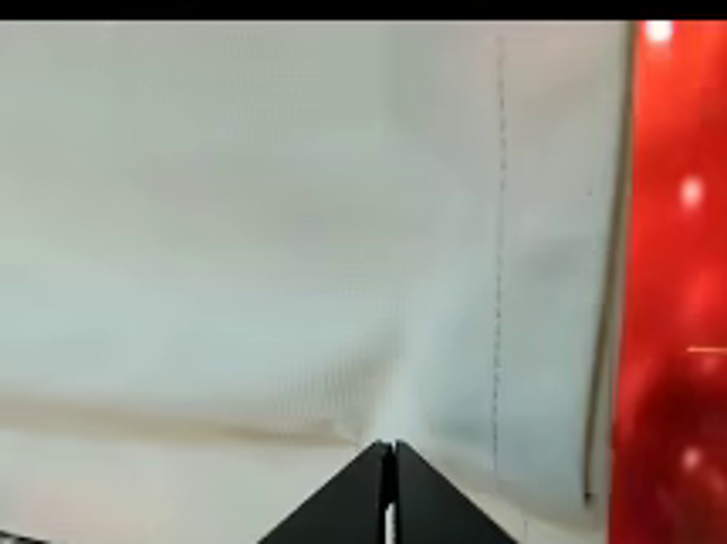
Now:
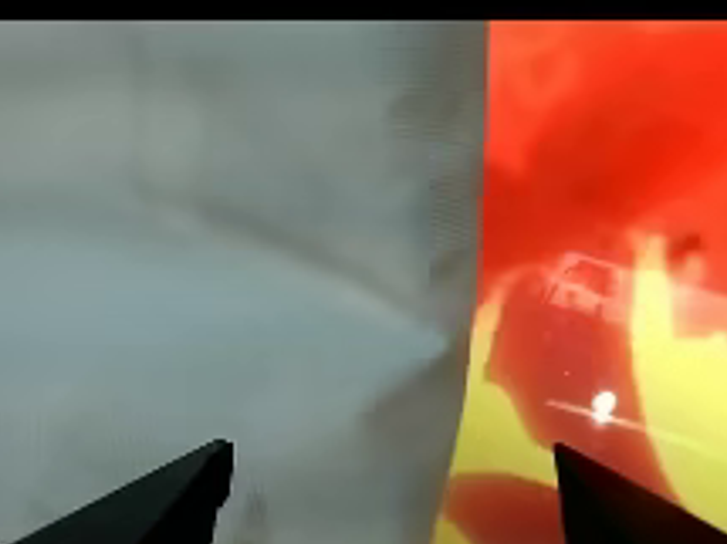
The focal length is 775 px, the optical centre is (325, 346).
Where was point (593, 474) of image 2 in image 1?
on the gripper
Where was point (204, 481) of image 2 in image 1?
on the gripper
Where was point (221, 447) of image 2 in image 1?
on the gripper
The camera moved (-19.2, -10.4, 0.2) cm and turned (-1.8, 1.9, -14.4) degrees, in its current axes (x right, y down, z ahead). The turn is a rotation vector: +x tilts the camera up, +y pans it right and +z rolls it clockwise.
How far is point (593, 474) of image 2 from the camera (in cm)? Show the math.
Same point in image 1: it moves with the camera, so can't triangulate
Estimated depth ~ 14.5 cm
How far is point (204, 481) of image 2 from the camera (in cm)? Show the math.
Same point in image 1: it moves with the camera, so can't triangulate
Estimated depth ~ 14.9 cm
